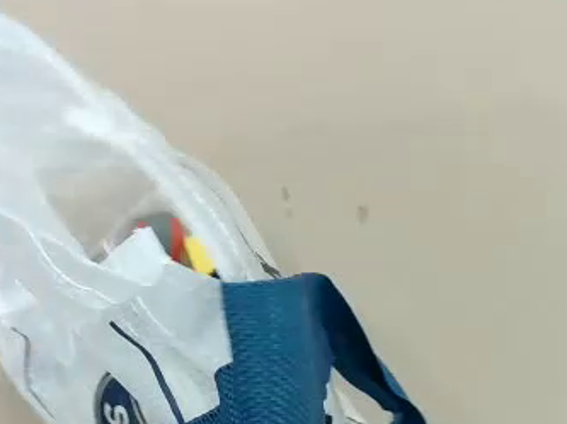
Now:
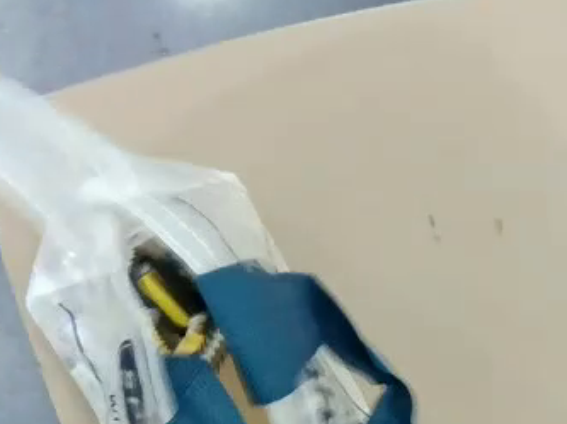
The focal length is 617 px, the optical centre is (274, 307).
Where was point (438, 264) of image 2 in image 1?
[280, 241]
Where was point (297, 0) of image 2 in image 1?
hidden
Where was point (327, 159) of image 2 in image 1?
[178, 108]
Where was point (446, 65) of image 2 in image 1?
[332, 34]
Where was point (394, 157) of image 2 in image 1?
[251, 118]
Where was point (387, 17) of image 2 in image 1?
out of view
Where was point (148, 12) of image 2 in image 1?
out of view
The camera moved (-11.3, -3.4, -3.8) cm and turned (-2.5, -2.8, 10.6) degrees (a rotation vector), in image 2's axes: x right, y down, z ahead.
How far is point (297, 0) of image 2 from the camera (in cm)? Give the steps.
Match in image 1: hidden, so can't triangulate
Depth ≈ 126.1 cm
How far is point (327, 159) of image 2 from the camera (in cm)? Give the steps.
Match in image 1: (178, 108)
Lens distortion: too large to triangulate
Depth ≈ 44.9 cm
